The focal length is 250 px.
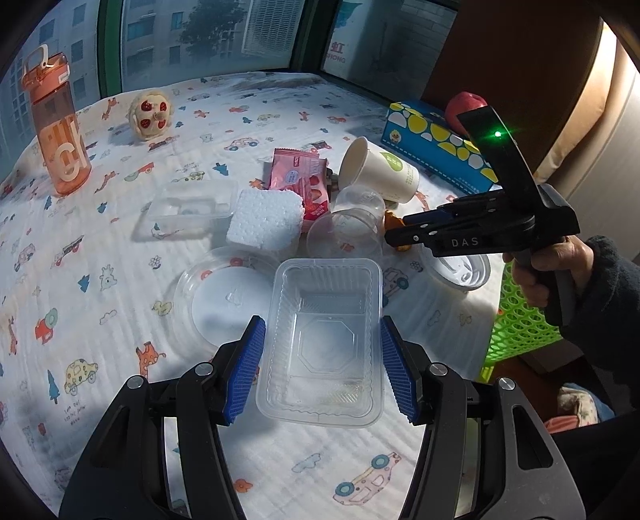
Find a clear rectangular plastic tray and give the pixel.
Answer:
[324, 344]

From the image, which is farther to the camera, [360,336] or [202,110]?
[202,110]

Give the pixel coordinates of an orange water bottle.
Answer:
(56, 124)

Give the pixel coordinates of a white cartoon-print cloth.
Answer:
(100,280)

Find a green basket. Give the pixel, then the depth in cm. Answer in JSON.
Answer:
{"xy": [516, 316], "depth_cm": 28.8}

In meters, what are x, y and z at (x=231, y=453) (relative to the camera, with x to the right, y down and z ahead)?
(-0.060, 0.130, 0.118)

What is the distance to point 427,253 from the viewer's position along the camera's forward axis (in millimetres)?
250

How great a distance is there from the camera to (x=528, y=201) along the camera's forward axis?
0.125m

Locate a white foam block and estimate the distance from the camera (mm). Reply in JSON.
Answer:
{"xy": [266, 218], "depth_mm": 209}

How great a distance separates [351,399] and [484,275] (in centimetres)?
21.5

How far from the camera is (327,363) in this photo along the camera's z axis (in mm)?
133

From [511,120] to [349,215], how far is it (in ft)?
1.516

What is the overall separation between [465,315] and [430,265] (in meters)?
0.066

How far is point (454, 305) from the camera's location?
0.225 m

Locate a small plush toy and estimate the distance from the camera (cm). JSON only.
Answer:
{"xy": [150, 114], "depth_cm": 26.2}

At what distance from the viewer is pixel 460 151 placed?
0.328 metres

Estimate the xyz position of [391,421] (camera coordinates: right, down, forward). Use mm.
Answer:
(51, 121, 149)

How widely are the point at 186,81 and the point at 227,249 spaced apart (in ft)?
1.840

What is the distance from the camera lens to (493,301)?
0.238 metres

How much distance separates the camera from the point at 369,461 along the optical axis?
128 mm

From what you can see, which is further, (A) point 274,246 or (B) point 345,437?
(A) point 274,246

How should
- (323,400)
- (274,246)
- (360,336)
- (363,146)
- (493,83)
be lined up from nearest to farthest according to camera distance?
(323,400), (360,336), (274,246), (363,146), (493,83)

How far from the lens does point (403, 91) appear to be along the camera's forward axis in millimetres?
946
